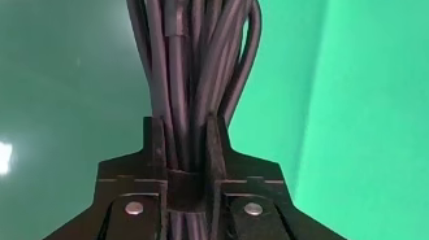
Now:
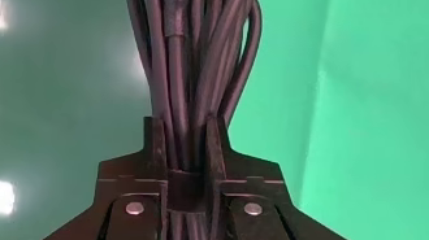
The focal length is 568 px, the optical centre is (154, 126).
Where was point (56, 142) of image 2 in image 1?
[55, 99]
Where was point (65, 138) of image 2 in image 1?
[64, 95]
